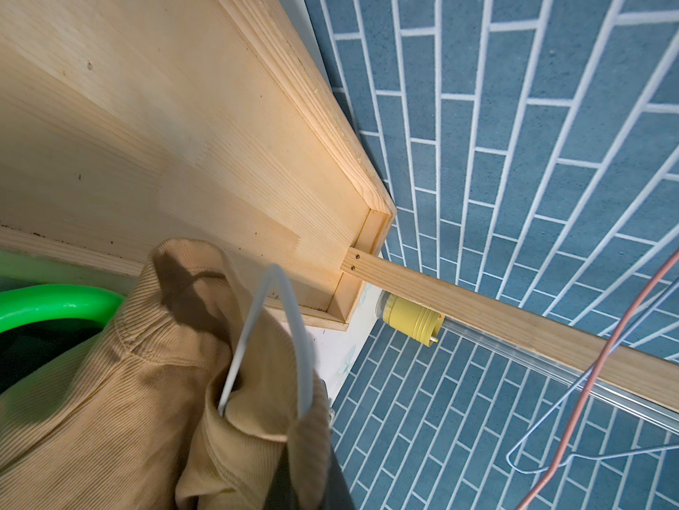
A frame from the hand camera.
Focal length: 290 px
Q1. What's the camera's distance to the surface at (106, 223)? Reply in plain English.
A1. The camera sees the surface at (106, 223) at a depth of 209 mm.

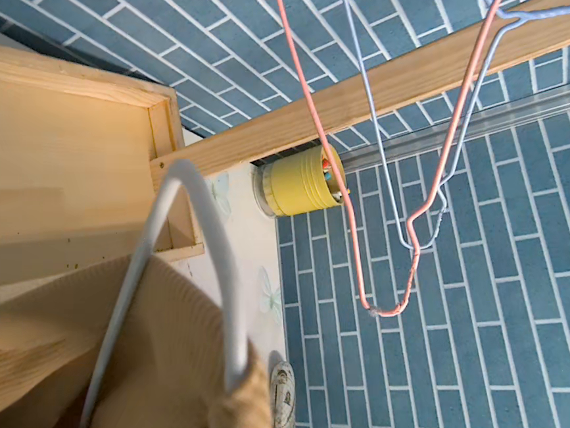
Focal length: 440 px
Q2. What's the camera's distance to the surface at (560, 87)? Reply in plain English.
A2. The camera sees the surface at (560, 87) at a depth of 776 mm.

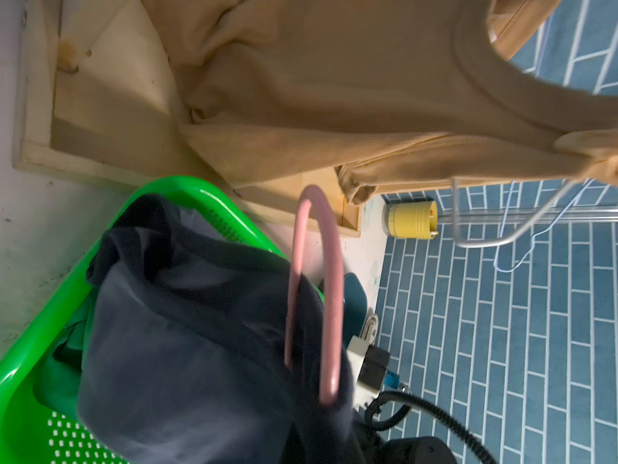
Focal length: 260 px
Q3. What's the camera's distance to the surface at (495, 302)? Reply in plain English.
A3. The camera sees the surface at (495, 302) at a depth of 743 mm.

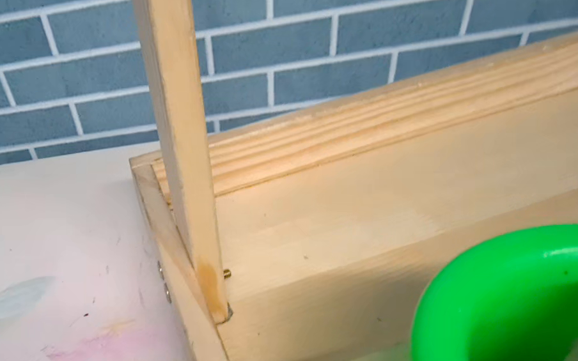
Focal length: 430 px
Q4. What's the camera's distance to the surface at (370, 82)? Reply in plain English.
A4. The camera sees the surface at (370, 82) at a depth of 488 mm.

